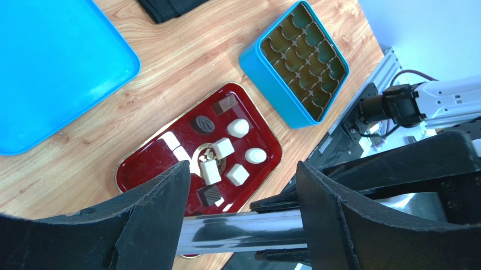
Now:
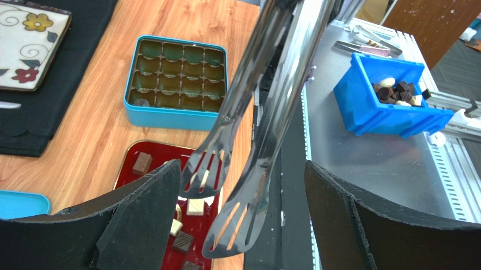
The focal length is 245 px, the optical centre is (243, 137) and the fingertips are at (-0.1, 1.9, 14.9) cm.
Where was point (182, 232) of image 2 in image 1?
[216, 187]
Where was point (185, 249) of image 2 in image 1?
[210, 203]
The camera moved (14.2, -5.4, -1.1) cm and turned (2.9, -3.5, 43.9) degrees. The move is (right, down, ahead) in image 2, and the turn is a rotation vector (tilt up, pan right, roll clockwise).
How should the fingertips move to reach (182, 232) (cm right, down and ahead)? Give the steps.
Same point in image 1: (216, 187)
Lens distortion: small
Without the rotation = (216, 187) rotated by (-2.9, 3.5, -43.9) degrees = (277, 198)
Shift in x = 277 - 182 = 95 px
Pixels from centre = 277 - 243 = 34 px
Depth = (focal length * move right - pixels from centre * move ahead) / shift = (245 * 14.2 - 34 * (-1.1)) / 95 = (3479 - (-37.4)) / 95 = 3516.4 / 95 = 37.0 cm
Right of the camera = (x - centre x) * depth / focal length = (182 - 243) * 37.0 / 245 = -9.2 cm
Down from the camera = (y - centre y) * depth / focal length = (232 - 137) * 37.0 / 245 = 14.3 cm
From the fingertips = (right, down, depth) - fingertips = (-9.2, 14.3, 37.0) - (-0.1, 1.9, 14.9) = (-9.1, 12.4, 22.1) cm
If I closed now, would that point be between the fingertips? no
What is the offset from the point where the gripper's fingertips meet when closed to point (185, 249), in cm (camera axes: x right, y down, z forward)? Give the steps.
Same point in image 1: (210, 203)
Lens distortion: small
Without the rotation = (210, 203) rotated by (-2.9, 3.5, -43.9) degrees = (284, 214)
Shift in x = 284 - 185 = 99 px
Pixels from centre = 284 - 243 = 41 px
Depth = (focal length * move right - pixels from centre * move ahead) / shift = (245 * 14.2 - 41 * (-1.1)) / 99 = (3479 - (-45.1)) / 99 = 3524.1 / 99 = 35.6 cm
Right of the camera ≈ -8.6 cm
Down from the camera ≈ 16.6 cm
From the fingertips = (right, down, depth) - fingertips = (-8.6, 16.6, 35.6) - (-0.1, 1.9, 14.9) = (-8.5, 14.7, 20.7) cm
If I closed now, would that point be between the fingertips? no
